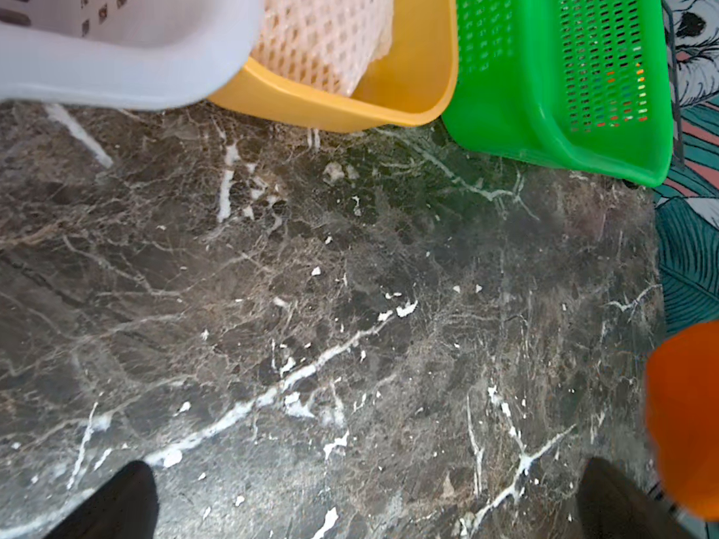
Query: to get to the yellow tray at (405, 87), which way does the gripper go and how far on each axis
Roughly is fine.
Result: Right 0.03 metres, up 0.04 metres and forward 0.21 metres
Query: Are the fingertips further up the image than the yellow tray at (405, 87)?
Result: No
